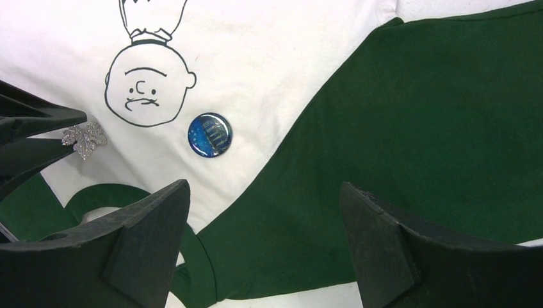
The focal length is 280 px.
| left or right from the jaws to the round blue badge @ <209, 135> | left |
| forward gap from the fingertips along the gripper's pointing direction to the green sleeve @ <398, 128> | 3.5 inches |
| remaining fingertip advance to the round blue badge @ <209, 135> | 4.1 inches |
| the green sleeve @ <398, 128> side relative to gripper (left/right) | right |
